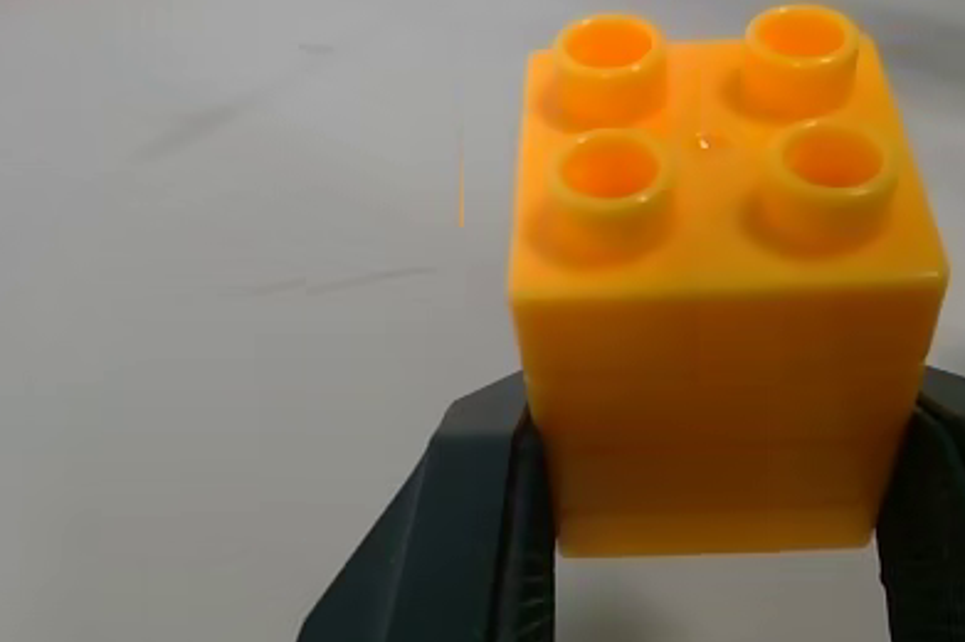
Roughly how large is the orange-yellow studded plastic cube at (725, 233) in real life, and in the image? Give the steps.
Real size ≈ 4.8 cm
Endpoints: (716, 42), (741, 550)
Size in the image = √((741 − 716)² + (550 − 42)²) = 509 px
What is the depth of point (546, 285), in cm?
7.3
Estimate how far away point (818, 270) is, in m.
0.072
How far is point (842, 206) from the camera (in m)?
0.071
